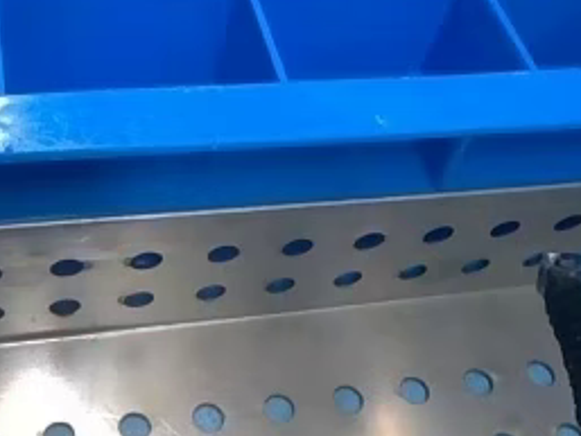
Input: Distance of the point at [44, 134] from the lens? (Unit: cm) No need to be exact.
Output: 14
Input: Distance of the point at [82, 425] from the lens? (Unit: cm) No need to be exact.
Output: 18
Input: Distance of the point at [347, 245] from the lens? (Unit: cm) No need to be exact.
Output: 19
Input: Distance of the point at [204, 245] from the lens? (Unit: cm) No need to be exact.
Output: 17
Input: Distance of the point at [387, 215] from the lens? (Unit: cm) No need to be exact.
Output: 18
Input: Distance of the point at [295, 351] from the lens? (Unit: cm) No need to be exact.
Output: 20
